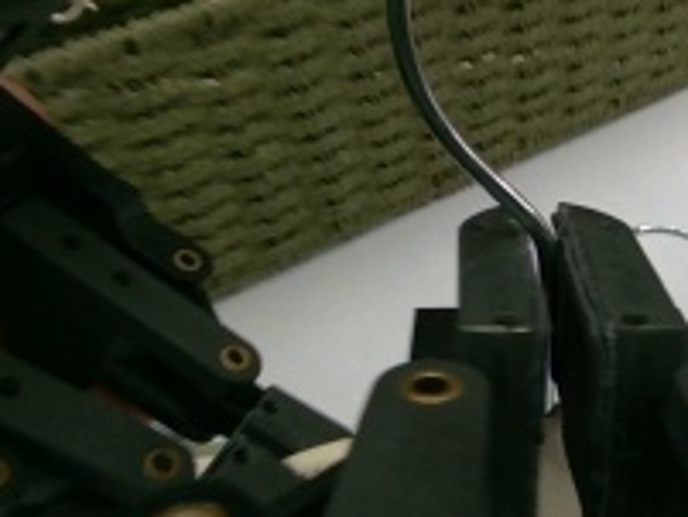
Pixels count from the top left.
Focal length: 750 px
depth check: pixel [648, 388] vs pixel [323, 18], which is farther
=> pixel [323, 18]
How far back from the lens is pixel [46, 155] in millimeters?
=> 146 mm
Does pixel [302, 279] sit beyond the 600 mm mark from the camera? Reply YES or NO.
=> NO
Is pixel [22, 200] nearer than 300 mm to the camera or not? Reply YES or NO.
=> YES
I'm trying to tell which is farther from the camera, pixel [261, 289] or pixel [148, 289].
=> pixel [261, 289]
